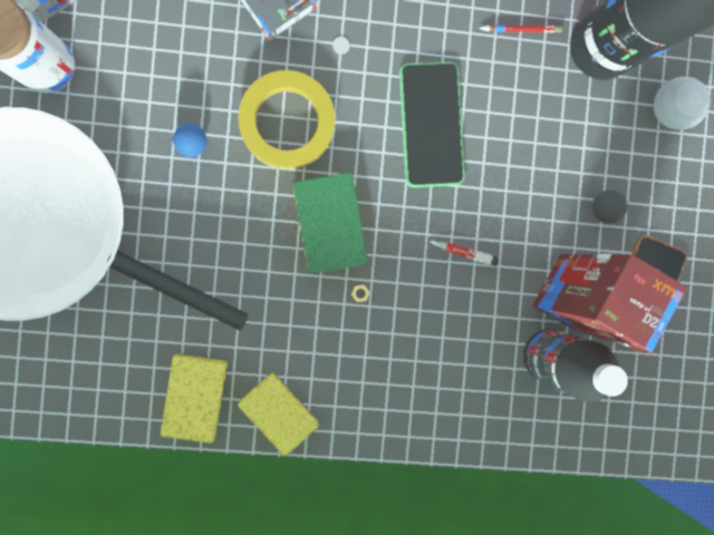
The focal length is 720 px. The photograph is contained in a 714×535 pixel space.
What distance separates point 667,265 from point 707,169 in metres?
0.137

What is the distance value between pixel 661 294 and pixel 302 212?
15.86 inches

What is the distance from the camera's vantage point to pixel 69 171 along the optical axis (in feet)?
2.796

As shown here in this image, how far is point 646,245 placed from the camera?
0.911 meters

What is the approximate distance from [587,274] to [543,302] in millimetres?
91

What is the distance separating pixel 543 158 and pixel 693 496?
116.5cm

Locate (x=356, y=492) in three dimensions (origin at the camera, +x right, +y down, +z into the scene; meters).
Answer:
(-0.001, 0.362, 1.155)

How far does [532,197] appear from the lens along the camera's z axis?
90.6 centimetres

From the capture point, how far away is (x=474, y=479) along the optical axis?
1278 millimetres

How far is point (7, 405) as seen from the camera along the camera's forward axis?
856 mm

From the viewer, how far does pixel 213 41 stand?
2.847ft

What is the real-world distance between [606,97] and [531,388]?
1.255 feet

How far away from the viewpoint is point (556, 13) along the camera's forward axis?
90.3cm

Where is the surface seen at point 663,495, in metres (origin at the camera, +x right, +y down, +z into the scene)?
(0.715, 0.533, 1.672)

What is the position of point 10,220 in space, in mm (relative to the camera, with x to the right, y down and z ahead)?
(-409, -56, 848)

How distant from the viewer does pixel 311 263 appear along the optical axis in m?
0.852

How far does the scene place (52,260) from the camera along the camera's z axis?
2.798 ft

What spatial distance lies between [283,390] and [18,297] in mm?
331
